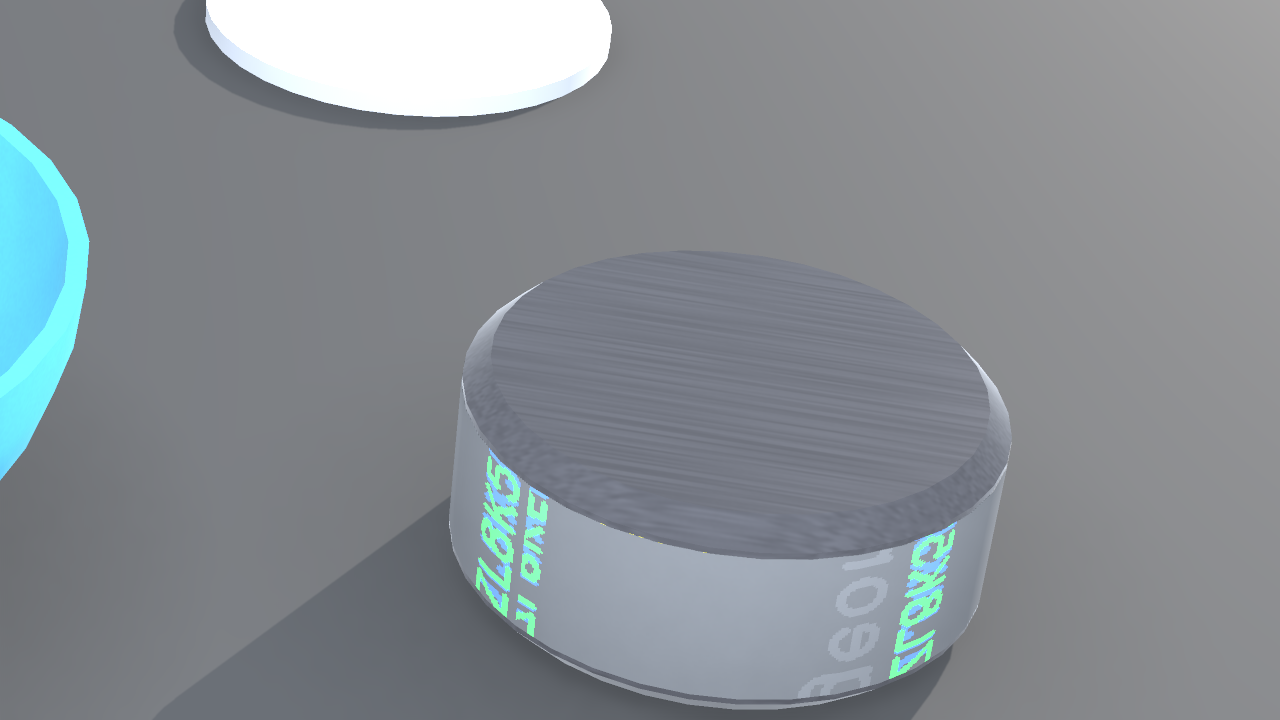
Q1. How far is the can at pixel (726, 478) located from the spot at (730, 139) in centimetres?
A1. About 19 centimetres.

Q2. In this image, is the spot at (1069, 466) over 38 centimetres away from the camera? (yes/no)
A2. Yes.

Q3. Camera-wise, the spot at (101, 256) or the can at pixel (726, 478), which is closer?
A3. The can at pixel (726, 478).

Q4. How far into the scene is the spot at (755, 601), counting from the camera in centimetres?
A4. About 42 centimetres.

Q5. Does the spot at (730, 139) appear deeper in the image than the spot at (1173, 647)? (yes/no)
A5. Yes.

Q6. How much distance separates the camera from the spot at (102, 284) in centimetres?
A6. About 52 centimetres.

